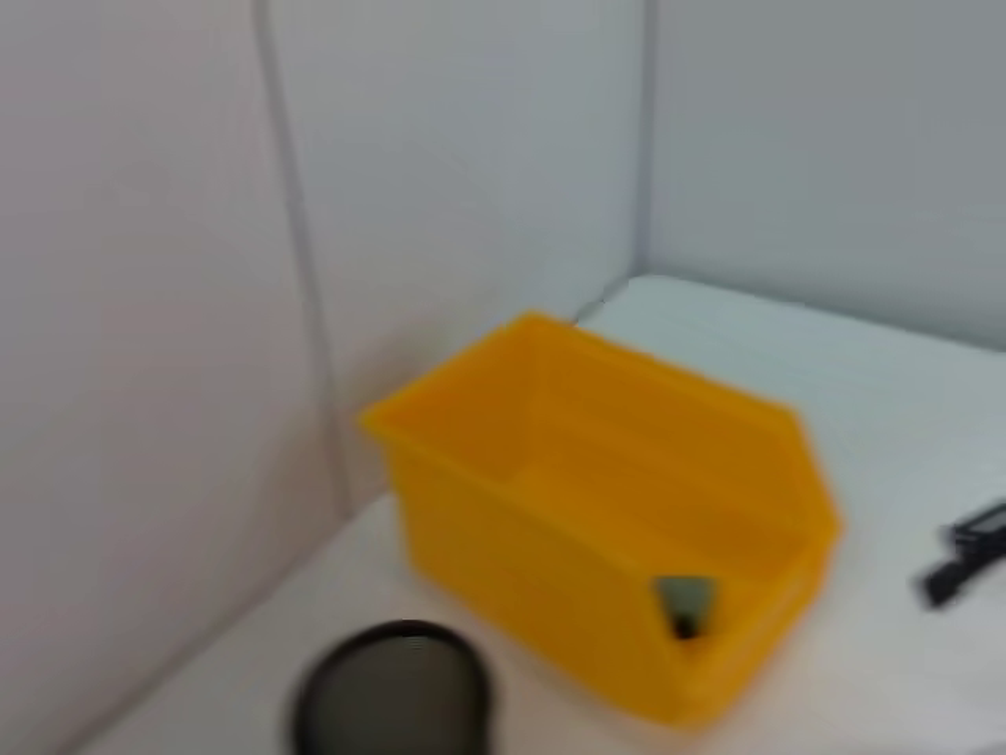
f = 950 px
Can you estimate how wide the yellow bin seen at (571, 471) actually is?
23.2 cm
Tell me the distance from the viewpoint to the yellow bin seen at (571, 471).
62.3 cm
